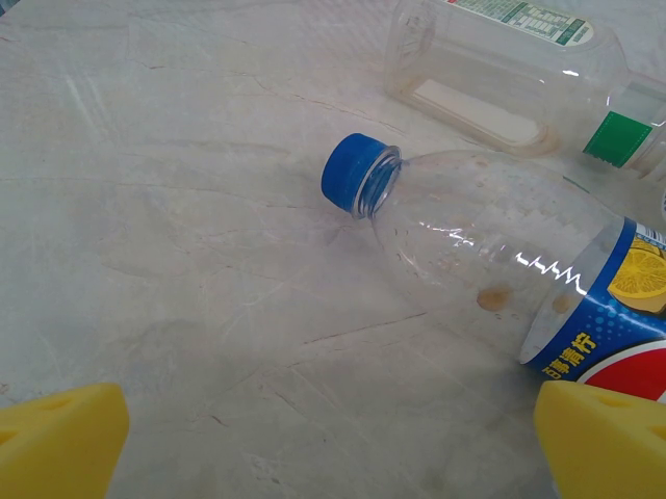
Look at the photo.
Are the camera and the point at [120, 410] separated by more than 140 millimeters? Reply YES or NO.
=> NO
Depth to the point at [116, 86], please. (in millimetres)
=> Approx. 248 millimeters
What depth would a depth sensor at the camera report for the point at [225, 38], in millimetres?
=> Approx. 286 millimeters
